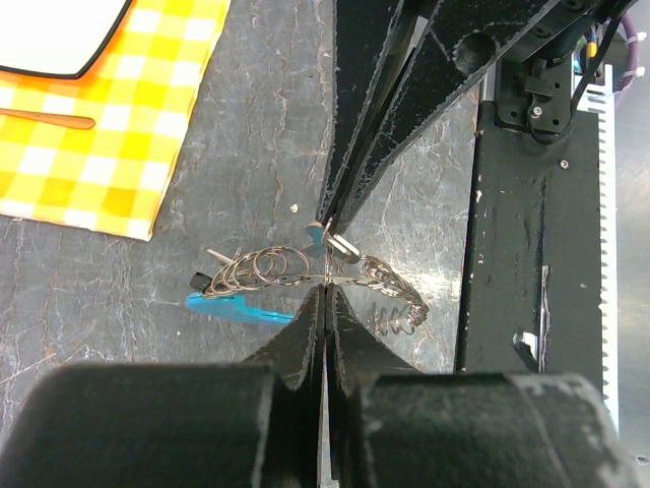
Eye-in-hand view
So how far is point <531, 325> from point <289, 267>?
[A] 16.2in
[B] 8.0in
B
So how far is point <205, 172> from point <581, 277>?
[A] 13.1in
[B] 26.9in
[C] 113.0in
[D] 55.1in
A
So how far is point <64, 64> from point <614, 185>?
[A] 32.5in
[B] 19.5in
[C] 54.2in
B
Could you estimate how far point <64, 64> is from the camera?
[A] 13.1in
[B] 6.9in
A
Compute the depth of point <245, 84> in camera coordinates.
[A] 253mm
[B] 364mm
B
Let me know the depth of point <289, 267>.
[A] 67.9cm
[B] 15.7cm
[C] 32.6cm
C
